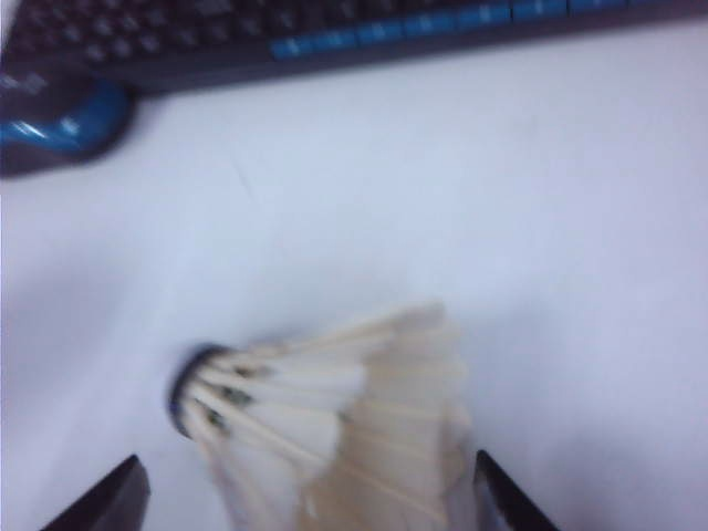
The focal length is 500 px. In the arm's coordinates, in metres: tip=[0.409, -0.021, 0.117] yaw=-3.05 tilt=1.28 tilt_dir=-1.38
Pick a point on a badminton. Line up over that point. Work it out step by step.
Badminton: at (333, 425)
Spot straight below the gripper: (371, 517)
Gap right in the image ≈ -0.010 m
Gap up in the image ≈ 0.022 m
Image right, in the arm's axes = (cos(yaw), sin(yaw)) = (cos(-3.05), sin(-3.05)) = (-0.996, -0.091)
Image up, in the arm's axes = (-sin(yaw), cos(yaw)) = (0.091, -0.996)
Move = gap right × image right + gap up × image up = -0.010 × (-0.996, -0.091) + 0.022 × (0.091, -0.996) = (0.012, -0.021) m
New position = tip + move = (0.409, -0.021) + (0.012, -0.021) = (0.421, -0.042) m
Distance to move = √(0.012² + (-0.021)²) = 0.024 m
Lined up already (within 0.02 m)? 0.024 ≥ 0.02, so no
